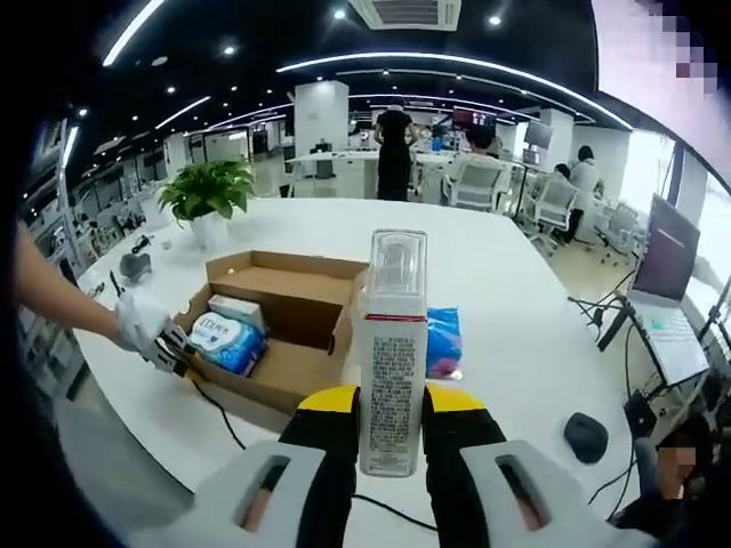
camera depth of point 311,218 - 0.89 m
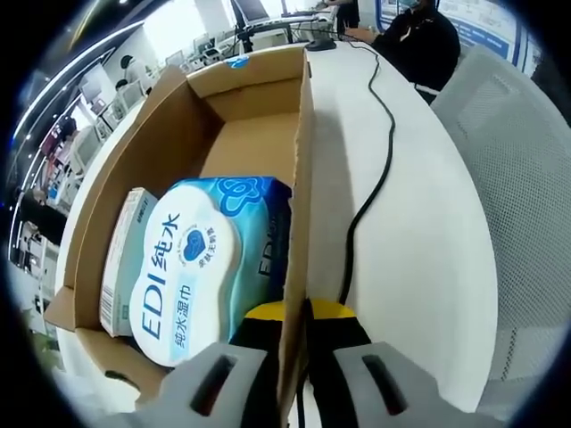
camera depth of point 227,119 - 0.22 m
